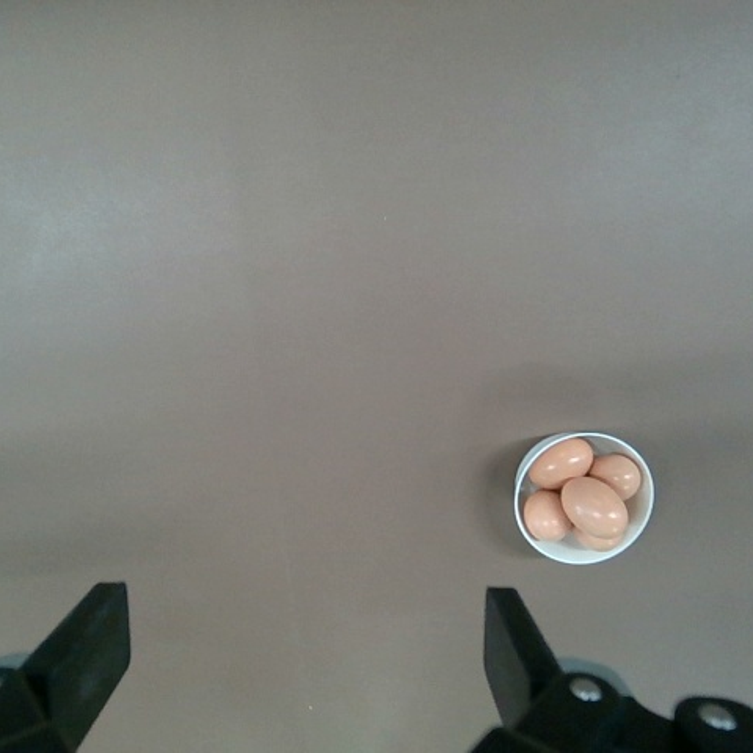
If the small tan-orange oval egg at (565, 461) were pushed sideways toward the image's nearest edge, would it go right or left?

right

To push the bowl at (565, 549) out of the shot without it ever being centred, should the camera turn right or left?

left

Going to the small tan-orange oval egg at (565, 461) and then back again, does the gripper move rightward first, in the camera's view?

yes

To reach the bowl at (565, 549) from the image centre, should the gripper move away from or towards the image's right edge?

towards

